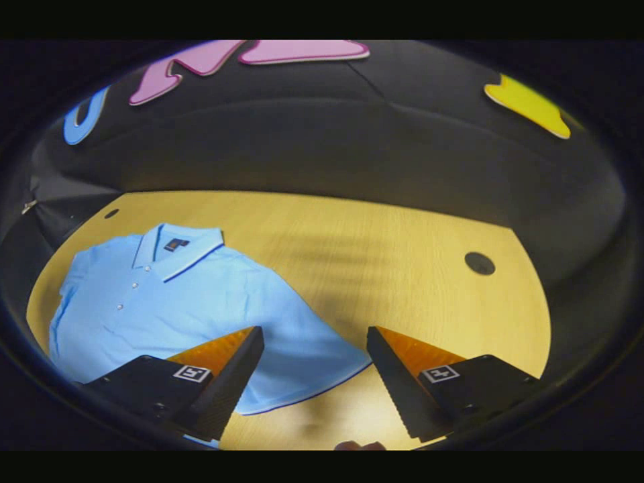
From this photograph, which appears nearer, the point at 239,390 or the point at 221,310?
the point at 239,390

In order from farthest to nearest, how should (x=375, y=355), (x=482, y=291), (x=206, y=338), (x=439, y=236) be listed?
(x=439, y=236) → (x=482, y=291) → (x=206, y=338) → (x=375, y=355)

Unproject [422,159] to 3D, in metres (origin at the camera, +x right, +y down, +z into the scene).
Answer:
(0.163, -0.154, 0.272)

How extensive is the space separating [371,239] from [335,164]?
154 mm

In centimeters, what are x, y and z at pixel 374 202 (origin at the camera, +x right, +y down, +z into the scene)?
(10.6, -9.1, 39.4)

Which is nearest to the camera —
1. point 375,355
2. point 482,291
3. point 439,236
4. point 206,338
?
point 375,355

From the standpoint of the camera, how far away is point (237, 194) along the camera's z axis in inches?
15.76

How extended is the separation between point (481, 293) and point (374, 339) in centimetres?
24.8

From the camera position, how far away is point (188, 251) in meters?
0.25

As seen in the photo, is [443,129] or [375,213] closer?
[443,129]

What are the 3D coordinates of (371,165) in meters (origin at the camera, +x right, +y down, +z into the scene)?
(0.083, -0.145, 0.308)

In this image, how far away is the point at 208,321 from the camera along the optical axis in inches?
7.21

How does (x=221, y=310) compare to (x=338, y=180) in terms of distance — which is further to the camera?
(x=338, y=180)

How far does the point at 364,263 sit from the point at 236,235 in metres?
0.20

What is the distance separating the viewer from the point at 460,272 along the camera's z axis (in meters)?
0.27

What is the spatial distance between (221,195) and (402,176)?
0.36 m

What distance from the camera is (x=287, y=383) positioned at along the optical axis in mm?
140

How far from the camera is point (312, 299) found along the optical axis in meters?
0.22

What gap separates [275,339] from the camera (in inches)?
7.05

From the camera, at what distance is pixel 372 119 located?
0.23 meters

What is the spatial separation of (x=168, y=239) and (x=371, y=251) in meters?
0.34

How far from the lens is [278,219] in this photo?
33.5cm

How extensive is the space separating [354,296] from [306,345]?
0.285 feet
